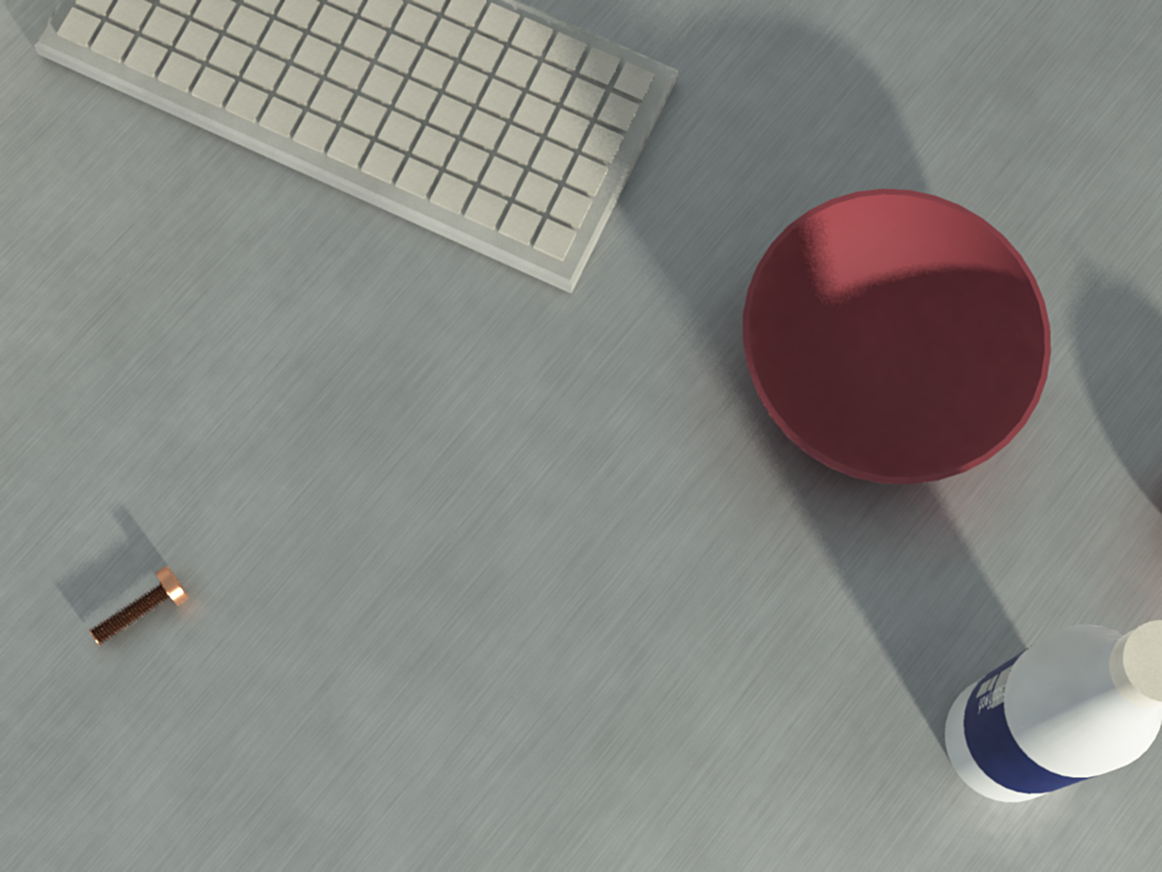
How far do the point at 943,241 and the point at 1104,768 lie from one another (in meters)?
0.292

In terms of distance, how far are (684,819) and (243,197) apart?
37.8cm

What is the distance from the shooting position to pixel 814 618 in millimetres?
947

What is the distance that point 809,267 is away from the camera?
0.973m

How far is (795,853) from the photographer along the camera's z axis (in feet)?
3.009

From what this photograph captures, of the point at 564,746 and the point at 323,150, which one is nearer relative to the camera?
the point at 564,746

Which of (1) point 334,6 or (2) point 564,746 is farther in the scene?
(1) point 334,6

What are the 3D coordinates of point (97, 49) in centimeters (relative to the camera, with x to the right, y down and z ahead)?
(-24.4, -19.5, 99.4)

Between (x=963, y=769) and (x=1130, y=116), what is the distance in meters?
0.355

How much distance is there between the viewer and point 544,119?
993 millimetres

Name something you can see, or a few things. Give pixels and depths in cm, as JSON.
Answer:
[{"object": "bottle", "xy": [1058, 712], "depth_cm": 77.7}, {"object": "keyboard", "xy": [399, 105], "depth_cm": 99.2}]

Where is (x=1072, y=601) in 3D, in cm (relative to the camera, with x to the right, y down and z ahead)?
(23.8, 8.0, 95.4)

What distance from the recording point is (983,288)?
38.19 inches

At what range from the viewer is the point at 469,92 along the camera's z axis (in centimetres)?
99.6

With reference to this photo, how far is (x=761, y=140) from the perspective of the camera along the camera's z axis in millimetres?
1013

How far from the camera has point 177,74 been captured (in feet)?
3.256

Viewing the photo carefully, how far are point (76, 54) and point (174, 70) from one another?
0.052m

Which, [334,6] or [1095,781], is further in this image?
[334,6]
